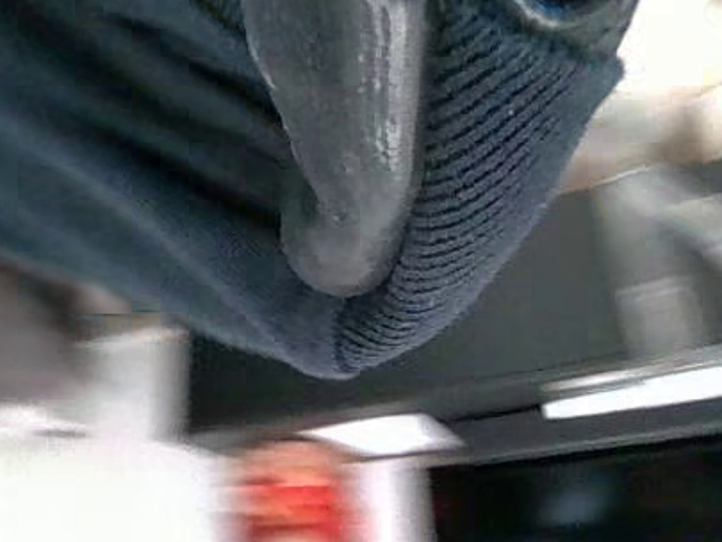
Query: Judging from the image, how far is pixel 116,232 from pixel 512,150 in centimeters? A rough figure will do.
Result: 8 cm
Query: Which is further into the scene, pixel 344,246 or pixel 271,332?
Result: pixel 271,332
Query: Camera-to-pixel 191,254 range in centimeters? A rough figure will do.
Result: 11 cm
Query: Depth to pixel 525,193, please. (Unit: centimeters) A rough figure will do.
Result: 7 cm
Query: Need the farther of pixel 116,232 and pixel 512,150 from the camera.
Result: pixel 116,232
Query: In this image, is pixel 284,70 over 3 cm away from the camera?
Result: yep
